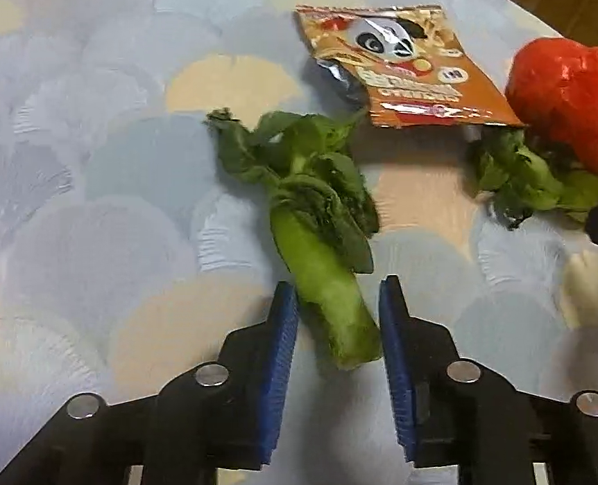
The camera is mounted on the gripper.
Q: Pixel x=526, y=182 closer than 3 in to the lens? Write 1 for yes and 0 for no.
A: 0
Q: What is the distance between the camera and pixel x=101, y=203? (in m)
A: About 0.133 m.
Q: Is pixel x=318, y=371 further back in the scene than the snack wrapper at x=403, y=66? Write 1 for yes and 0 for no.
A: 0
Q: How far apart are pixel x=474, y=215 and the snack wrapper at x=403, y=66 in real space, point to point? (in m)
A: Looks like 0.072 m.
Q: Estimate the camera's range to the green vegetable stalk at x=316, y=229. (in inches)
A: Maybe 5.1 in.
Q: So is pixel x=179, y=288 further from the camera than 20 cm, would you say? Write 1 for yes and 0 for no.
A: 0
